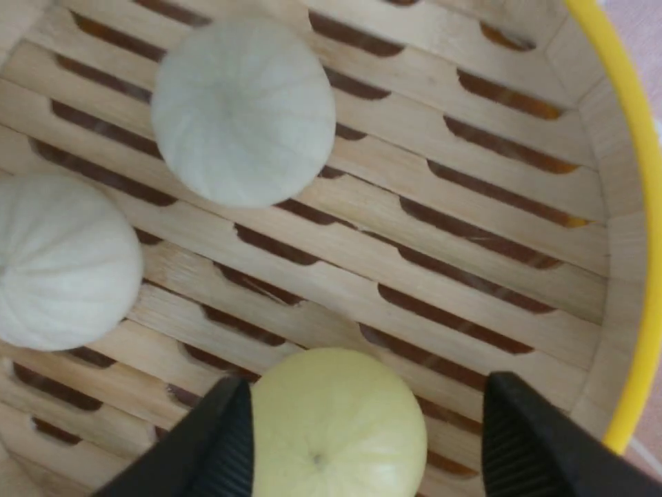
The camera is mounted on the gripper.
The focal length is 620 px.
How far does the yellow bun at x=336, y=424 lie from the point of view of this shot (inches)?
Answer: 6.6
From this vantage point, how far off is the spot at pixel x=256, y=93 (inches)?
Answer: 6.8
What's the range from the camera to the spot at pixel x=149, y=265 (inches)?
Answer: 8.3
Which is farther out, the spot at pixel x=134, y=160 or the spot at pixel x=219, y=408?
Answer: spot at pixel x=134, y=160
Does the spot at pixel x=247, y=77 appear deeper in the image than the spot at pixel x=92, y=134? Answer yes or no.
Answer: No
